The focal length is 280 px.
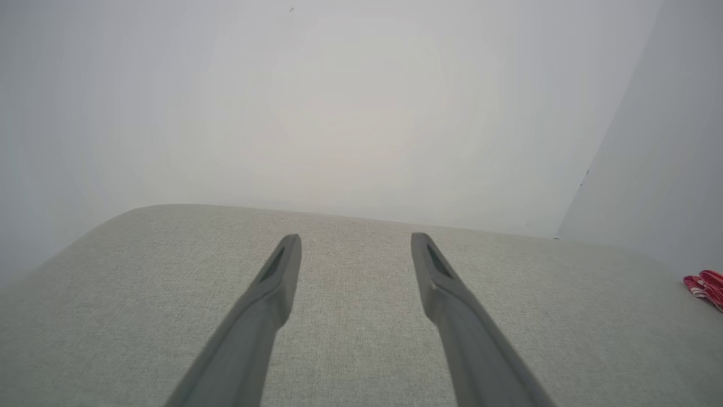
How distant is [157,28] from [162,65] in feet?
0.207

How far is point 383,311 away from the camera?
285 millimetres

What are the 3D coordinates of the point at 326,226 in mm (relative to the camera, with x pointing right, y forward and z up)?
(-55, 442, -53)

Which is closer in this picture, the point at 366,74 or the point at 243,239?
the point at 243,239

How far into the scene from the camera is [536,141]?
671mm

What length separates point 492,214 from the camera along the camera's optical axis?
750mm

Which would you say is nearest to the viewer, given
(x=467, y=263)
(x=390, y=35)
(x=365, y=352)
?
(x=365, y=352)

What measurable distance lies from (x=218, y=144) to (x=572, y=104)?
820 mm

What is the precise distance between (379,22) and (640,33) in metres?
0.600

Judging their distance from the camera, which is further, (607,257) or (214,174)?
(214,174)

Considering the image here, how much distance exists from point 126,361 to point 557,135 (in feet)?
2.845

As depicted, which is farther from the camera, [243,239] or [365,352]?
[243,239]

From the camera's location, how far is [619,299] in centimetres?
33.8

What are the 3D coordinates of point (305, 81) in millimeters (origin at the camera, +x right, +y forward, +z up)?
(-113, 554, 226)

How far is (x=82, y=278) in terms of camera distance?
0.293 meters

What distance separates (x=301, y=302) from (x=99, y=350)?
17.7 cm

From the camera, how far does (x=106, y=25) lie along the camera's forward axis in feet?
1.547

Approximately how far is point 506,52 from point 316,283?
0.597 m

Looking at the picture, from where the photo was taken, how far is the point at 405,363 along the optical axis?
23.7 cm

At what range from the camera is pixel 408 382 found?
22.3cm

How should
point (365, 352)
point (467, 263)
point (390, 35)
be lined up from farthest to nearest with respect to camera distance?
point (390, 35) → point (467, 263) → point (365, 352)

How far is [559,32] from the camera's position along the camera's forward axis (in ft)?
1.848

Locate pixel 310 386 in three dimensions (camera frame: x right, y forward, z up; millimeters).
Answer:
(-40, 213, -153)
